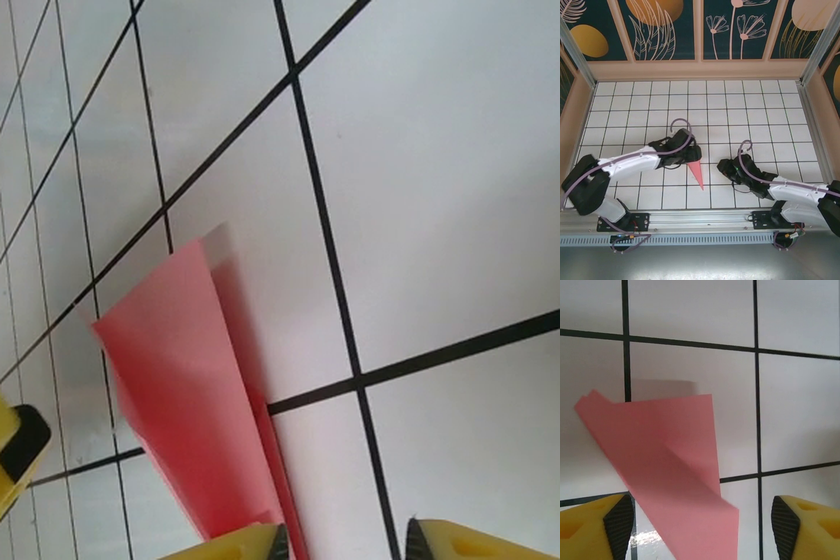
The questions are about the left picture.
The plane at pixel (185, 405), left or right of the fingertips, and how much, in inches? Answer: 2.5 inches left
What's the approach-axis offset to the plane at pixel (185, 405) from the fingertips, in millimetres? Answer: 124 millimetres
